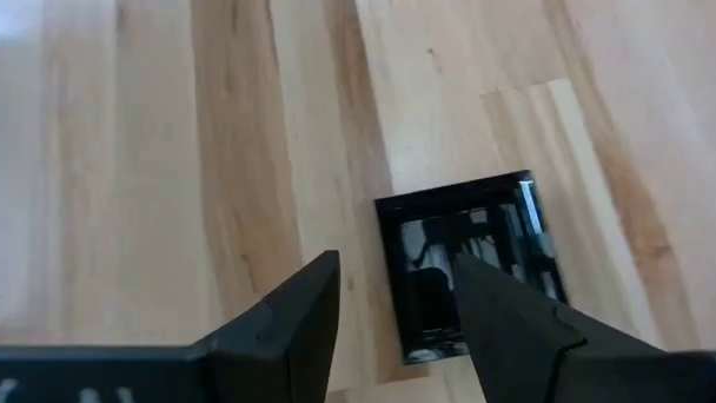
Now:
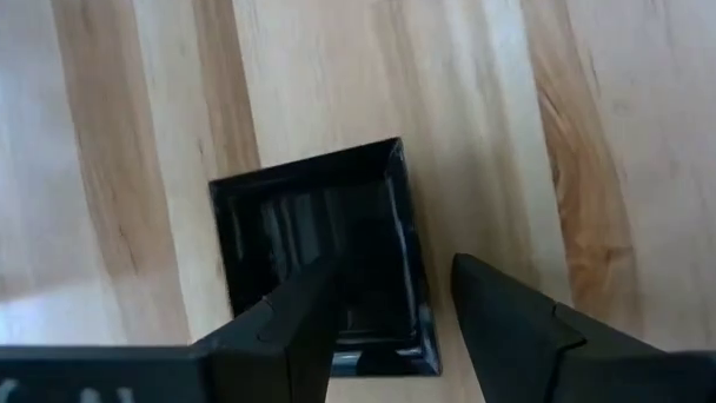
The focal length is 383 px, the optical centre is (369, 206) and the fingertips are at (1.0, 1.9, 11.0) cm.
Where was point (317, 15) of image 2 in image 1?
[440, 99]
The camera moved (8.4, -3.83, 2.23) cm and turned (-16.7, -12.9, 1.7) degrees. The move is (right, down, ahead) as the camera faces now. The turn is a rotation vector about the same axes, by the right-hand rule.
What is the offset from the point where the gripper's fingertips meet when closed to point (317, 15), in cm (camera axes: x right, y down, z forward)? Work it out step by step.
In image 1: (440, 99)
Lens distortion: small
Without the rotation = (440, 99) rotated by (16.7, 12.9, -1.7) degrees = (548, -56)
Parallax in x = 548 - 317 = 231 px
Pixels from centre = 548 - 369 = 179 px
Depth = (focal length · move right - pixels from centre · move ahead) / parallax = (383 · 8.4 - 179 · 2.23) / 231 = (3217.2 - 399.17) / 231 = 2818.03 / 231 = 12.2 cm
Right of the camera = (x - centre x) · depth / focal length = (317 - 369) · 12.2 / 383 = -1.7 cm
Down from the camera = (y - centre y) · depth / focal length = (15 - 206) · 12.2 / 383 = -6.1 cm
From the fingertips = (right, down, depth) - fingertips = (-1.7, -6.1, 12.2) - (1.0, 1.9, 11.0) = (-2.7, -8.0, 1.2) cm
Would closing now pinch that exact spot? no
